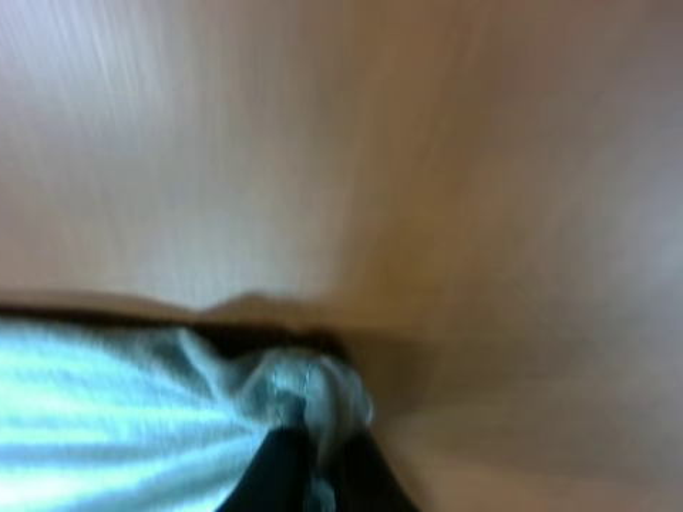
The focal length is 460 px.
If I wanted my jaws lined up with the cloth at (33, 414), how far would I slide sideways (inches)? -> left: 2.8 in
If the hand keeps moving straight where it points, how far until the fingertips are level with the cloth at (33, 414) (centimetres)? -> 1.5 cm
